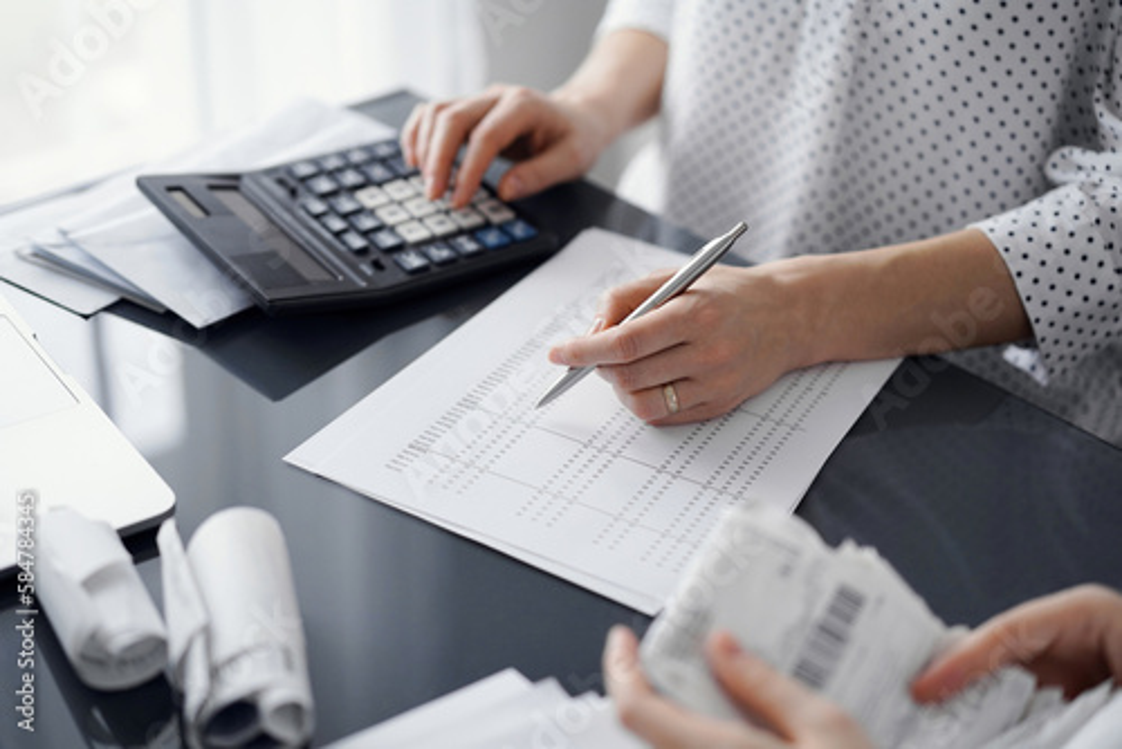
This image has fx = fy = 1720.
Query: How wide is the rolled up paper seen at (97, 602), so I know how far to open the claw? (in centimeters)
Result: 3.8 centimeters.
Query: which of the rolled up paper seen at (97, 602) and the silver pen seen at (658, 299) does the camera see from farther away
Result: The silver pen.
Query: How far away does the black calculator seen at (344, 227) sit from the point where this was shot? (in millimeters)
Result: 897 millimeters.
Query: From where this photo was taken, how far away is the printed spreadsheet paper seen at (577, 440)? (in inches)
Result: 31.1 inches.
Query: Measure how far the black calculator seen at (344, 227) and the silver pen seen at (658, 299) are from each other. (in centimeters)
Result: 18.4 centimeters.
